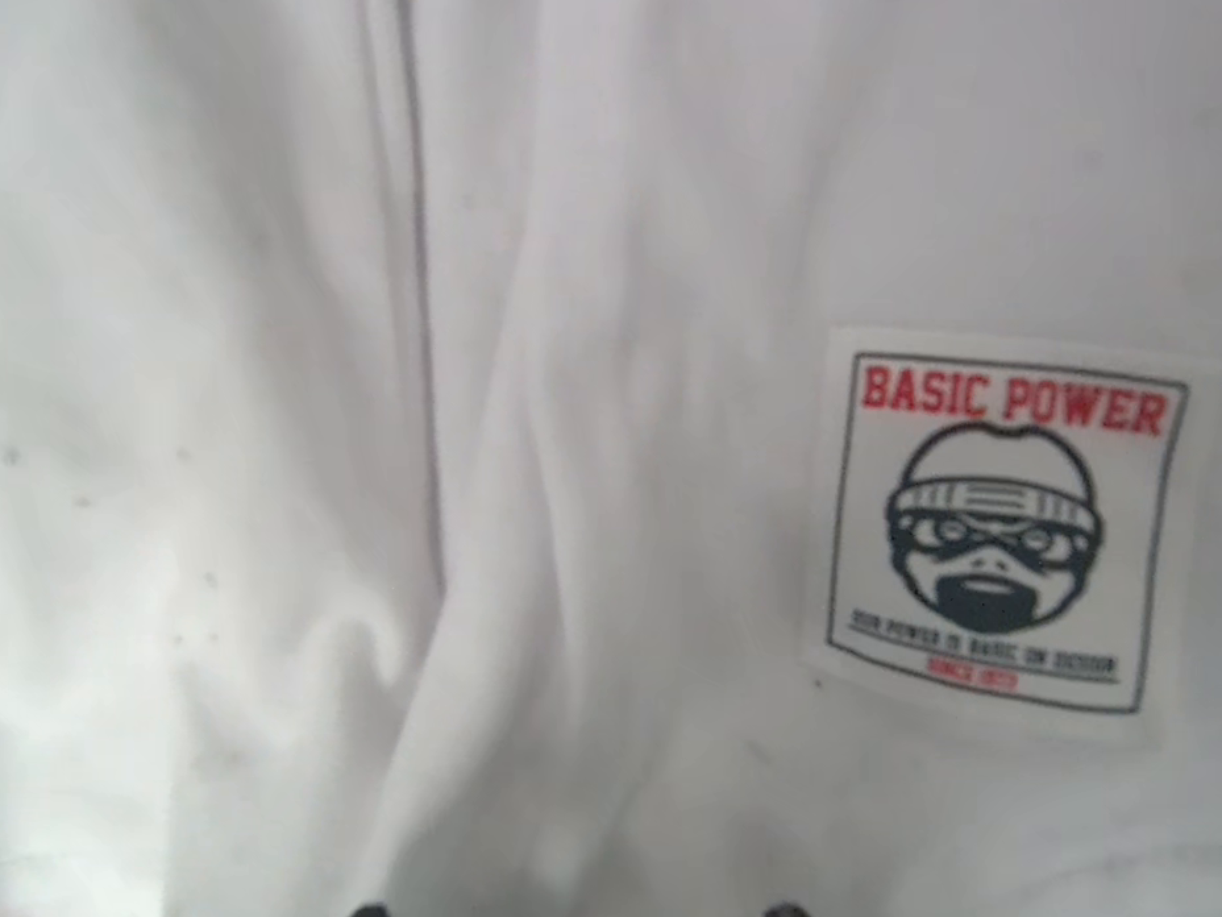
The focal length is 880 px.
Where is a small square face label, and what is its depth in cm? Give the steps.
Position in the image: (1013, 459)
Opposite edges: (818, 502), (1188, 551)
Size in the image = √((1188 − 818)² + (551 − 502)²) = 373 px
Real size ≈ 4.0 cm
Distance = focal length × real size / size in the image = 880 × 4.0 / 373 = 9.4 cm
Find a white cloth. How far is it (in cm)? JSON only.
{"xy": [292, 91], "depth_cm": 9.8}
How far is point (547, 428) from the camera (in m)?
0.10
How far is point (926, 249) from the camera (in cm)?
9.5
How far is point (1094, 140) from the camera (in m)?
0.09
